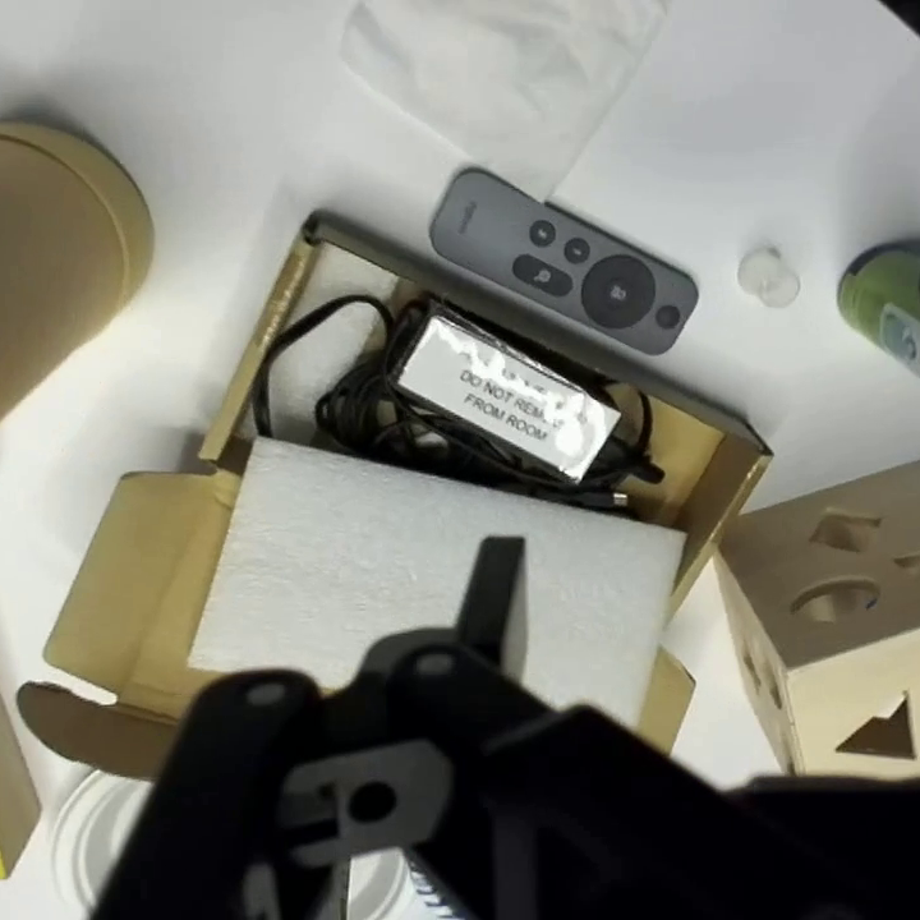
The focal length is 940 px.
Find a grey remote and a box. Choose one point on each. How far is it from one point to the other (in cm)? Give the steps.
Grey remote: at (502, 234), depth: about 46.3 cm
Box: at (127, 624), depth: about 44.2 cm
Offset in the image plane: about 25.7 cm
Depth offset = 46.3 - 44.2 = 2.1 cm
Straight-line distance = sqrt(offset in the image plane^2 + depth offset^2) = sqrt(25.7^2 + 2.1^2) = 25.8 cm
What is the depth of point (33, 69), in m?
0.41
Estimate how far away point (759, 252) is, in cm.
49.2
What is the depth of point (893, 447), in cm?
56.4
